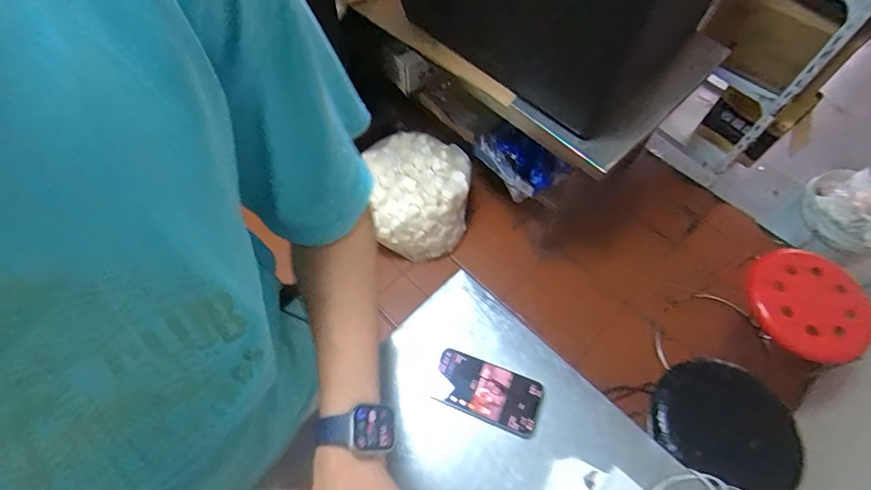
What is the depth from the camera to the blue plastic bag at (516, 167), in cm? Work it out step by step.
Edges: (494, 128), (548, 190)
True size across the view: about 25.6 cm
Apparent size = sqrt((548 - 494)^2 + (190 - 128)^2) = 82 px
Focal length: about 460 px
Depth = focal length * true size / apparent size = 460 * 25.6 / 82 = 143.6 cm
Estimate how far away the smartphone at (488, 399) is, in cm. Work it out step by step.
Edges: (438, 367), (540, 408)
True size across the view: about 14.2 cm
Apparent size = sqrt((540 - 438)^2 + (408 - 367)^2) = 110 px
Depth = focal length * true size / apparent size = 460 * 14.2 / 110 = 59.4 cm
